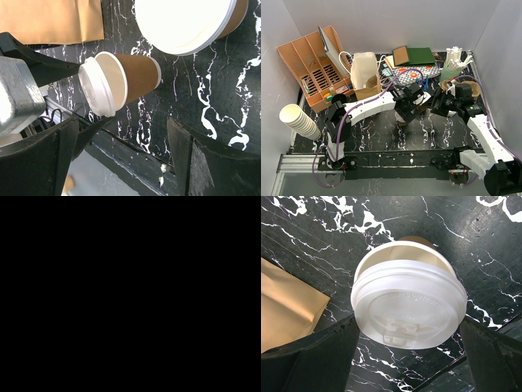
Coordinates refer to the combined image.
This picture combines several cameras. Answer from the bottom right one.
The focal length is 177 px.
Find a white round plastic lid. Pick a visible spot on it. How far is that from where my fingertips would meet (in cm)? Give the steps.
Where the fingertips would meet: pixel (409, 316), depth ≈ 14.9 cm
White round plastic lid: pixel (409, 308), depth ≈ 11.6 cm
Ahead = object depth − fingertip depth = 11.6 − 14.9 = -3.3 cm
Right of the fingertips ≈ 0.0 cm
Down from the fingertips ≈ -0.9 cm
Total distance = √(ahead² + right² + down²) = √((-3.3)² + 0.0² + (-0.9)²) = 3.4 cm
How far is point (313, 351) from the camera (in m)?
0.077
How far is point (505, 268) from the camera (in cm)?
22.4
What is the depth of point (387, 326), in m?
0.133
